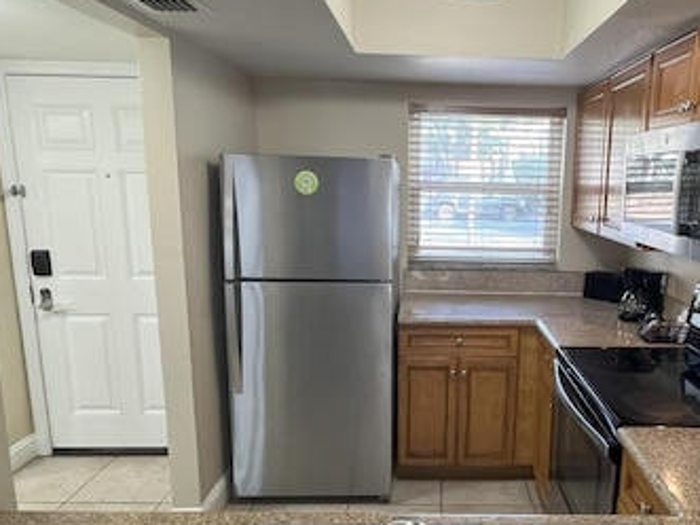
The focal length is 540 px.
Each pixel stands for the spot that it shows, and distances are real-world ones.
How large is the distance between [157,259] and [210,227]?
1.20 ft

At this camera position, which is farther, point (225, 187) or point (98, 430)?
point (98, 430)

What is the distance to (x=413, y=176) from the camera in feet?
10.8

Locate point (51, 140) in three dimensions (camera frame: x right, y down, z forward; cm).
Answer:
(-147, -62, 313)

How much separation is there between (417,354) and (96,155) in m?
1.96

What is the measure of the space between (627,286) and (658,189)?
1325 millimetres

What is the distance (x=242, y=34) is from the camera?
229 cm

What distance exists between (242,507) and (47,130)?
215cm

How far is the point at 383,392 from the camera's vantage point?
2.67m

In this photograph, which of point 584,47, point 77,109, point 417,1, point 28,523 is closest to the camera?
point 28,523

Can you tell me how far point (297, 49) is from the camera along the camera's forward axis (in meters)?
2.50

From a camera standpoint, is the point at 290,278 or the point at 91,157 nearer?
the point at 290,278

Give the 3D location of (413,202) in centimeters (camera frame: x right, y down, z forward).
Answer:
(43, -37, 331)

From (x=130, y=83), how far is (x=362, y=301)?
5.42 feet

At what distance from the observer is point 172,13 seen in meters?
2.03

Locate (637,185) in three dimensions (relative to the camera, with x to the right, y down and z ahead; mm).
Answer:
(1146, -306, 1961)

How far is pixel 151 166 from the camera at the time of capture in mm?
2386

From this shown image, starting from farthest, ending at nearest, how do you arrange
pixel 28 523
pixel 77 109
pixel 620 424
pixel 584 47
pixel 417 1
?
pixel 77 109
pixel 417 1
pixel 584 47
pixel 620 424
pixel 28 523

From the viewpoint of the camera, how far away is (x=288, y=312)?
262 cm

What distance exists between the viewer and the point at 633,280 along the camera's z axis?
285 cm

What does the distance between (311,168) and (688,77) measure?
5.12 ft

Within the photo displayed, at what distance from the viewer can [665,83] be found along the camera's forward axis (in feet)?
6.14

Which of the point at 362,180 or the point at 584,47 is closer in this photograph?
the point at 584,47
